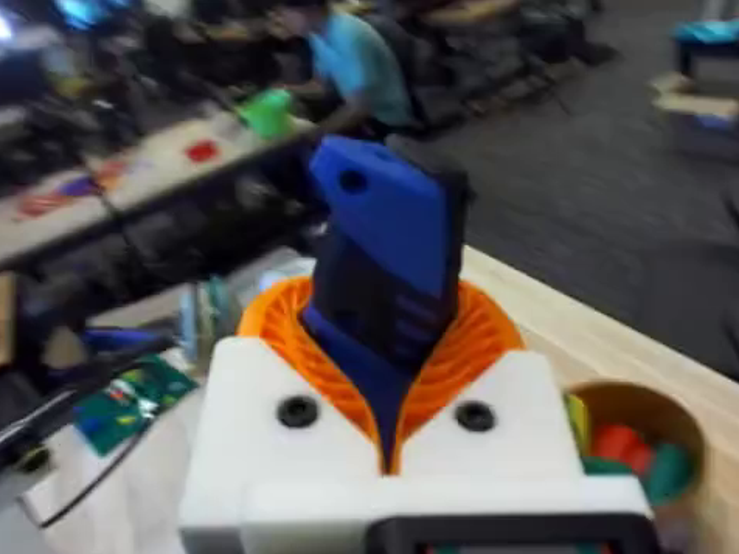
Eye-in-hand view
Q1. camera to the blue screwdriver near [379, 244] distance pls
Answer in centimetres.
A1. The blue screwdriver near [379, 244] sits about 16.2 cm away.

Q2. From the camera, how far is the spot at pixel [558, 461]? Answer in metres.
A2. It's about 0.130 m away.

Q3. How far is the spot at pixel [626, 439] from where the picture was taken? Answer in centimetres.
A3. It's 51.8 cm away.

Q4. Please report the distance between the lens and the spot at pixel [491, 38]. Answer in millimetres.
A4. Around 4405 mm.

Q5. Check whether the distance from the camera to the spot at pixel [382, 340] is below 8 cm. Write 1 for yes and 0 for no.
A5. 0

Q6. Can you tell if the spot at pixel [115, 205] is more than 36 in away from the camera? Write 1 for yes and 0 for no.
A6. 1

